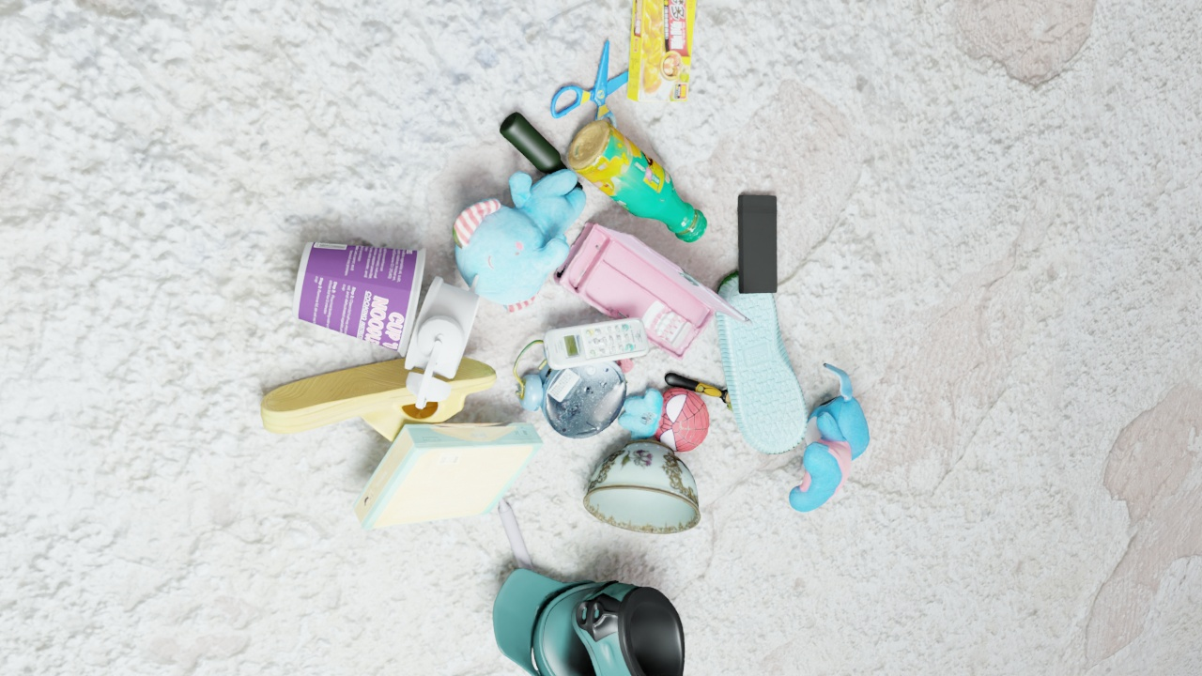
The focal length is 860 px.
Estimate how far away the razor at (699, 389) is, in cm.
123.8
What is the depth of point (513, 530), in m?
1.17
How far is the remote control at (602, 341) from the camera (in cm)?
107.4
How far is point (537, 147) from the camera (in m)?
0.99
